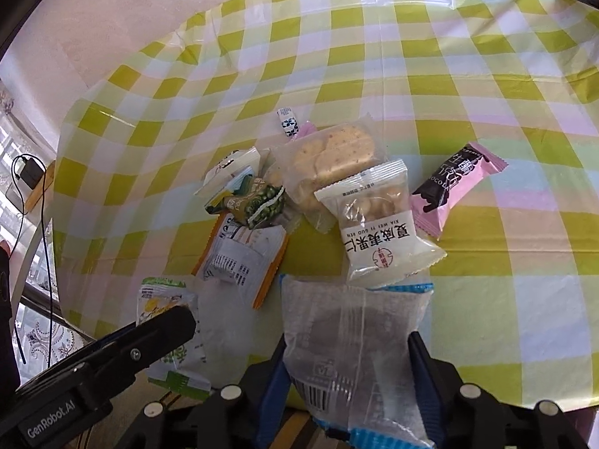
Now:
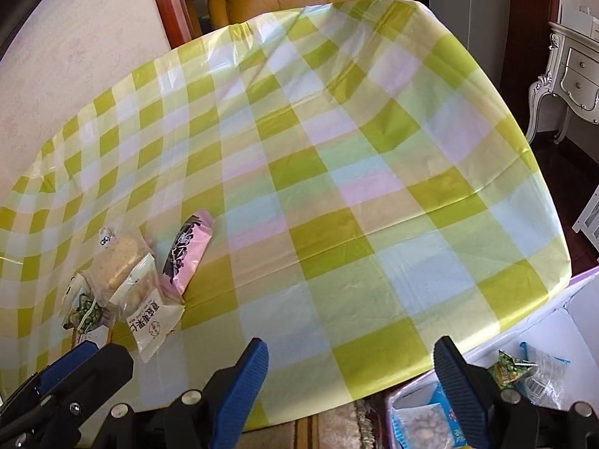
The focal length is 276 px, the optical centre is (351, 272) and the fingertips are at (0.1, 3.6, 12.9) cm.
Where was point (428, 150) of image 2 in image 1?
out of view
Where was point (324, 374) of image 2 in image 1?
[581, 377]
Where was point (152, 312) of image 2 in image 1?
[391, 236]
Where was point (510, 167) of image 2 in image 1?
out of view
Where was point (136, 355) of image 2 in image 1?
[338, 283]
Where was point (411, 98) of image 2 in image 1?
out of view
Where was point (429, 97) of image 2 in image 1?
out of view
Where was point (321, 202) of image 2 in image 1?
[585, 198]
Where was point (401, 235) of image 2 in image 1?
out of view
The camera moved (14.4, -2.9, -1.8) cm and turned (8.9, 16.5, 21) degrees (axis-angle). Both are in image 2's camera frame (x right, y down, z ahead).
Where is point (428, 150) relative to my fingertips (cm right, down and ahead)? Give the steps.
In image 1: out of view, so can't triangulate
Depth ≈ 25.6 cm
Right of the camera ≈ 7.9 cm
Down from the camera ≈ -12.5 cm
From the fingertips = (right, down, depth) − fingertips = (7.9, -12.5, 25.6) − (0.1, 3.6, 12.9) = (7.8, -16.1, 12.7) cm
Between the fingers? no
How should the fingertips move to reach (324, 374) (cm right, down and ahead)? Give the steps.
In image 1: (581, 377)
Lens distortion: too large to triangulate
Depth ≈ 16.9 cm
Right of the camera ≈ -1.8 cm
Down from the camera ≈ 6.6 cm
From the fingertips = (right, down, depth) − fingertips = (-1.8, 6.6, 16.9) − (0.1, 3.6, 12.9) = (-1.9, 3.0, 4.0) cm
Between the fingers? no
